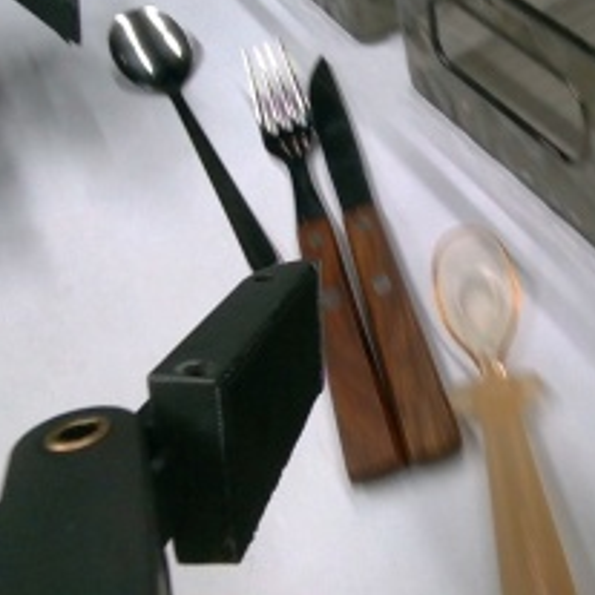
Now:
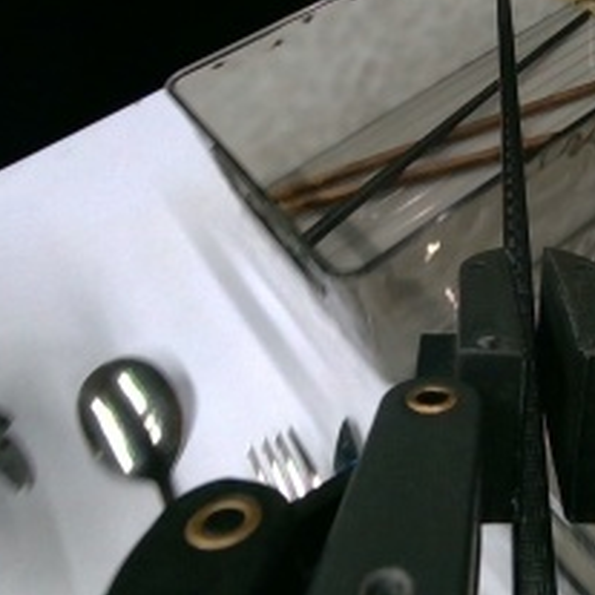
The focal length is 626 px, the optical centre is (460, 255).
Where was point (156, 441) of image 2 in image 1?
[173, 58]
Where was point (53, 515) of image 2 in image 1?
[86, 110]
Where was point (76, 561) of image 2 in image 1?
[104, 132]
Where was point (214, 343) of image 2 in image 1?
[220, 19]
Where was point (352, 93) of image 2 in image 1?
out of view
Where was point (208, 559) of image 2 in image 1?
on the gripper
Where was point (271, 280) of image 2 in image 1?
out of view
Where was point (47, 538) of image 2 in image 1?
[81, 121]
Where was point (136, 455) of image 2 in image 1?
[155, 65]
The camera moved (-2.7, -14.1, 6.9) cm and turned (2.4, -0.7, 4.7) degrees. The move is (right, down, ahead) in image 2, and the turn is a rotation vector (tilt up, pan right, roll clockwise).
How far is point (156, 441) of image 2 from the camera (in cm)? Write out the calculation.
Same point in image 1: (173, 58)
Lens distortion: small
With the camera's turn undone = (173, 58) rotated by (-2.4, 0.7, -4.7) degrees = (172, 111)
Parallax in y = 111 − 441 = -330 px
Pixels from centre = 111 − 255 = -144 px
Depth = (focal length × move down − pixels from centre × move ahead) ÷ parallax = (626 × (-14.1) − (-144) × 6.9) ÷ (-330) = (-8826.6 − (-993.6)) ÷ (-330) = -7833 ÷ (-330) = 23.7 cm
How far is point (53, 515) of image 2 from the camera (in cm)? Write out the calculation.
Same point in image 1: (86, 110)
Lens distortion: small
With the camera's turn undone = (86, 110) rotated by (-2.4, 0.7, -4.7) degrees = (90, 169)
Parallax in y = 169 − 515 = -346 px
Pixels from centre = 169 − 255 = -86 px
Depth = (focal length × move down − pixels from centre × move ahead) ÷ parallax = (626 × (-14.1) − (-86) × 6.9) ÷ (-346) = (-8826.6 − (-593.4)) ÷ (-346) = -8233.2 ÷ (-346) = 23.8 cm
